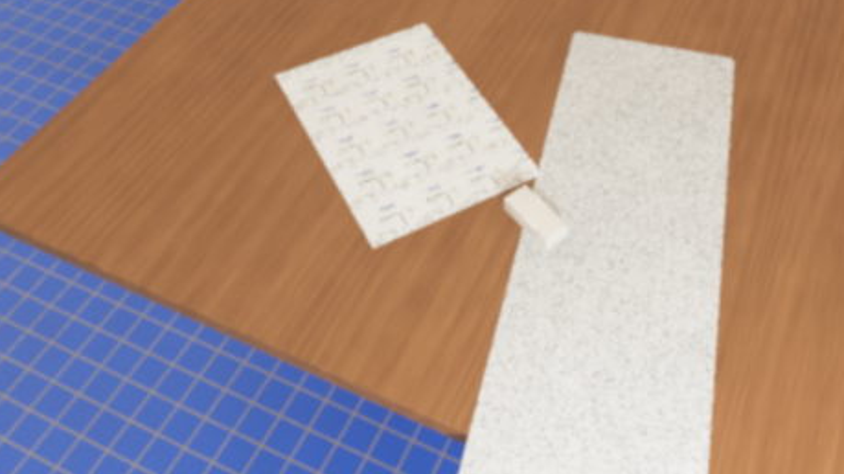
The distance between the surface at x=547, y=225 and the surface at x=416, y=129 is 21.2cm.
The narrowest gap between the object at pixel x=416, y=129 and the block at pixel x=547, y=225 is 1.7cm.
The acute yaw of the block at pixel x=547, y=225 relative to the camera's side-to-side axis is 54°.
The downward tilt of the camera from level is 55°.
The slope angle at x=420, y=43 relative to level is 0°.
